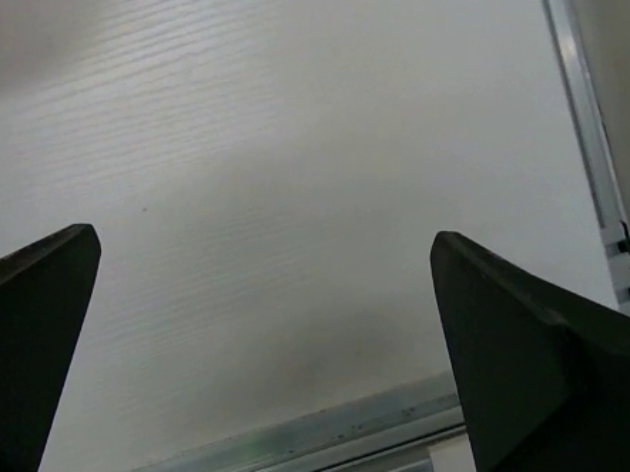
Left or right: which way must the jaws travel to line up with the metal rail at x=573, y=101?
I'd say right.
What's the along-axis gap between the gripper tips and the metal rail at x=573, y=101? Round it.
Close to 17 cm.
